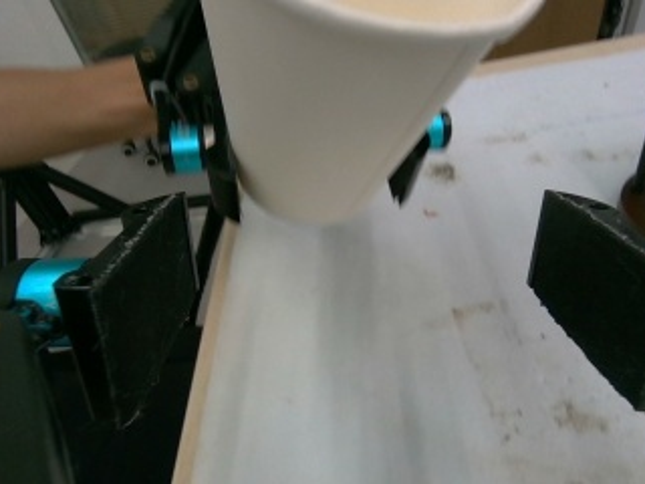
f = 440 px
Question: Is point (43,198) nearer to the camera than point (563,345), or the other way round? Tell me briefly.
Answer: Point (563,345), by the look of it.

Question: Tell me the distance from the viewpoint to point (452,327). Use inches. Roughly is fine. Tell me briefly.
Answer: Maybe 9in.

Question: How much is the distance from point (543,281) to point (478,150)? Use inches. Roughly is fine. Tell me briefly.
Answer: ~11in

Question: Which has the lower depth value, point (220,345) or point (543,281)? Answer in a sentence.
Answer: The closer one is point (543,281).

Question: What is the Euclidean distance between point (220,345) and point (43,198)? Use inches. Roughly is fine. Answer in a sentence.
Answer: I'd say 68in.

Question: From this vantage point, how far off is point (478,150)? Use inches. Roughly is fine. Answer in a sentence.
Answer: It's about 14in away.

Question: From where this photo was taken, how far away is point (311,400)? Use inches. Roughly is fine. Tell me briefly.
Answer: About 9in from the camera.

